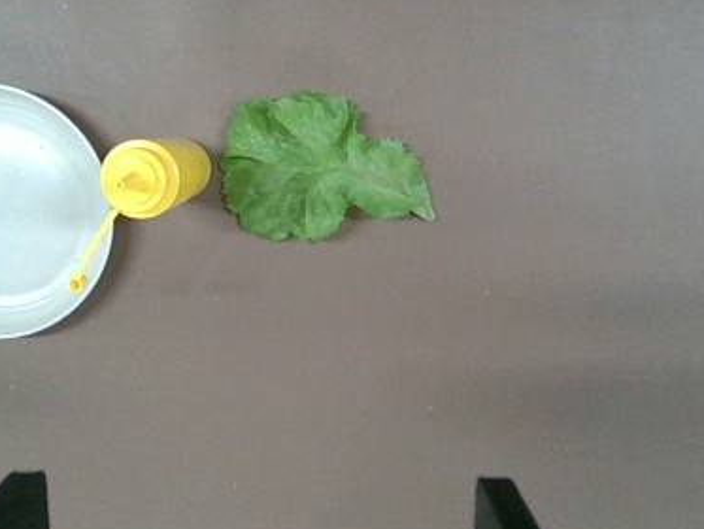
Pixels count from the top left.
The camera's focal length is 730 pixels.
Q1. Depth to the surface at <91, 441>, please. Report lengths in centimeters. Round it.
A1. 60 cm or so.

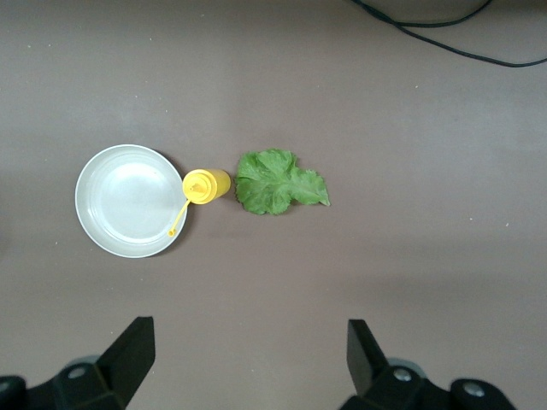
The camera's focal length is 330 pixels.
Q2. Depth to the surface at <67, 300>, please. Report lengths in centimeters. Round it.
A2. 63 cm or so.

